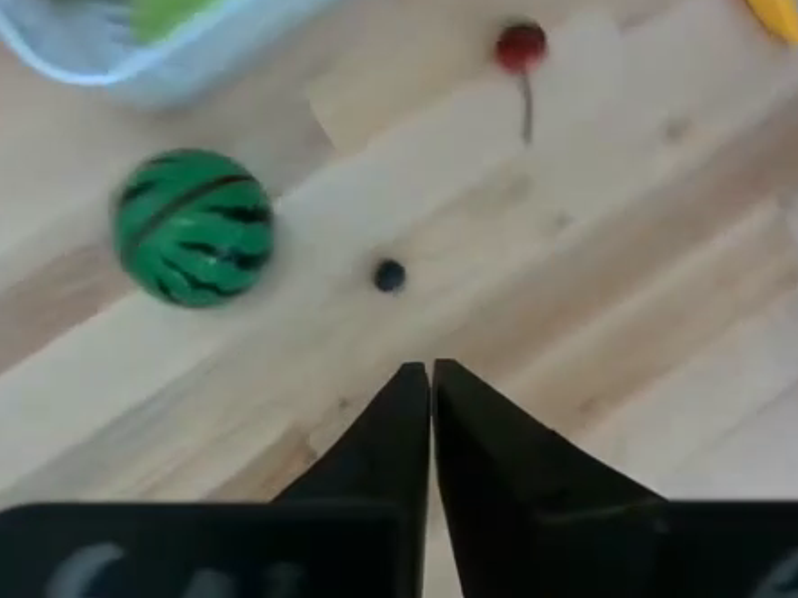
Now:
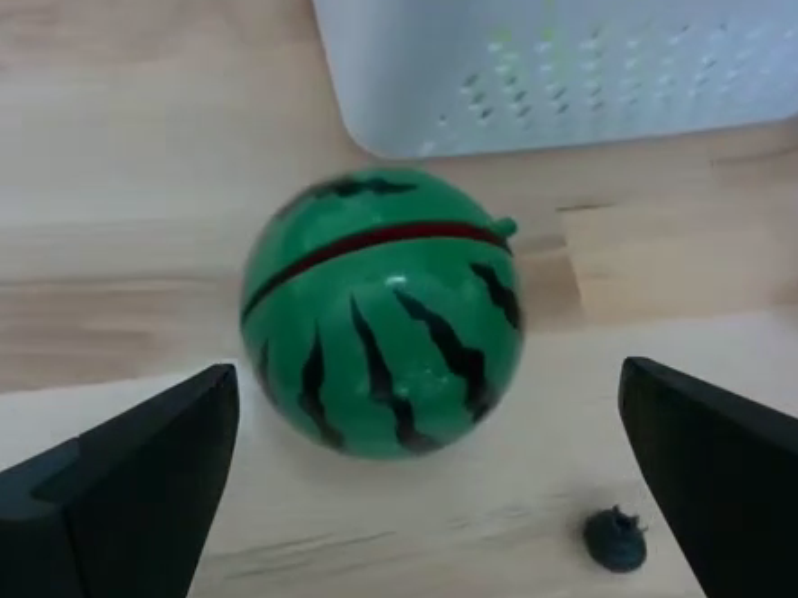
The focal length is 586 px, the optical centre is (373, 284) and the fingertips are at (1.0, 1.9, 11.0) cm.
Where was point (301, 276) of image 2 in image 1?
[138, 245]
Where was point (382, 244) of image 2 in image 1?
[160, 220]
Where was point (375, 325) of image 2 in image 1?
[174, 260]
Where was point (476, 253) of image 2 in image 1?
[209, 199]
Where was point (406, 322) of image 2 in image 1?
[187, 252]
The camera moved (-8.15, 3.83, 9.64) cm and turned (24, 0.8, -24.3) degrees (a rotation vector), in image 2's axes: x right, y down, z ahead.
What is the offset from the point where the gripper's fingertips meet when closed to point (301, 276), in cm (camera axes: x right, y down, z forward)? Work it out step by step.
Same point in image 1: (138, 245)
Lens distortion: small
Without the rotation = (138, 245) rotated by (-24, -0.8, 24.3) degrees = (108, 390)
Shift in x = 108 − 301 = -193 px
Pixels from centre = 108 − 373 = -265 px
Depth = (focal length × move right − pixels from centre × move ahead) ÷ shift = (586 × (-8.15) − (-265) × 9.64) ÷ (-193) = (-4775.9 − (-2554.6)) ÷ (-193) = -2221.3 ÷ (-193) = 11.5 cm
Right of the camera = (x − centre x) × depth ÷ focal length = (301 − 373) × 11.5 ÷ 586 = -1.4 cm
Down from the camera = (y − centre y) × depth ÷ focal length = (276 − 284) × 11.5 ÷ 586 = -0.2 cm
From the fingertips = (right, down, depth) − fingertips = (-1.4, -0.2, 11.5) − (1.0, 1.9, 11.0) = (-2.4, -2.1, 0.5) cm
Between the fingers? maybe
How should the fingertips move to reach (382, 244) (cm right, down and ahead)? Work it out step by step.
Same point in image 1: (160, 220)
Lens distortion: small
Without the rotation = (160, 220) rotated by (-24, -0.8, 24.3) degrees = (142, 376)
Shift in x = 142 − 382 = -240 px
Pixels from centre = 142 − 373 = -231 px
Depth = (focal length × move right − pixels from centre × move ahead) ÷ shift = (586 × (-8.15) − (-231) × 9.64) ÷ (-240) = (-4775.9 − (-2226.84)) ÷ (-240) = -2549.06 ÷ (-240) = 10.6 cm
Right of the camera = (x − centre x) × depth ÷ focal length = (382 − 373) × 10.6 ÷ 586 = 0.2 cm
Down from the camera = (y − centre y) × depth ÷ focal length = (244 − 284) × 10.6 ÷ 586 = -0.7 cm
From the fingertips = (right, down, depth) − fingertips = (0.2, -0.7, 10.6) − (1.0, 1.9, 11.0) = (-0.8, -2.6, -0.4) cm
Between the fingers? no
